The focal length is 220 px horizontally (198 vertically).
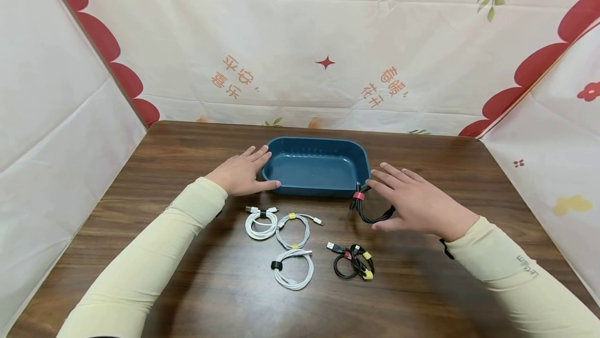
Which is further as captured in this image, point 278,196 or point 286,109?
point 286,109

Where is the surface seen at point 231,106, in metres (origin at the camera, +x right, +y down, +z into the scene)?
(-0.168, -0.194, 0.625)

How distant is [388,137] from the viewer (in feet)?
2.20

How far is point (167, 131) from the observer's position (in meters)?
0.67

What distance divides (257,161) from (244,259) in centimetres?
21.9

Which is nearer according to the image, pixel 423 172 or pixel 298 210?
pixel 298 210

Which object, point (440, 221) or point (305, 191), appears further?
point (305, 191)

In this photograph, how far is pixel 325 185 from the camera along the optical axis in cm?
51.5

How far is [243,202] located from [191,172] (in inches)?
6.58

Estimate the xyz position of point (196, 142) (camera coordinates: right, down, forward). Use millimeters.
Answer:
(-271, -84, 640)

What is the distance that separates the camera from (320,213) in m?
0.50

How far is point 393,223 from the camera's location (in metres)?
0.38

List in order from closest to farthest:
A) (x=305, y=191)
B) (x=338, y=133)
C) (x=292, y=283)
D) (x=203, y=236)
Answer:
(x=292, y=283), (x=203, y=236), (x=305, y=191), (x=338, y=133)

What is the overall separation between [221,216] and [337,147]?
33.7 centimetres

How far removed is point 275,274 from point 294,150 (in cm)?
32.3

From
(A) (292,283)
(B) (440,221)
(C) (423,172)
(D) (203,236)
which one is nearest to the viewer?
(B) (440,221)

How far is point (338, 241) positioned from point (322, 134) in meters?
0.34

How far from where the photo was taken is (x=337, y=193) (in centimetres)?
49.4

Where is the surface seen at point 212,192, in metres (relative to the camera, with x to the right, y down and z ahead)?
(-0.132, 0.044, 0.375)

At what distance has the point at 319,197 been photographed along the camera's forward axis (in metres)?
0.53

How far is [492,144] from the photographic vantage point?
0.64 meters

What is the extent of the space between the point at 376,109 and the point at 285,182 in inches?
13.69

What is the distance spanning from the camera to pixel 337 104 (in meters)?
0.60
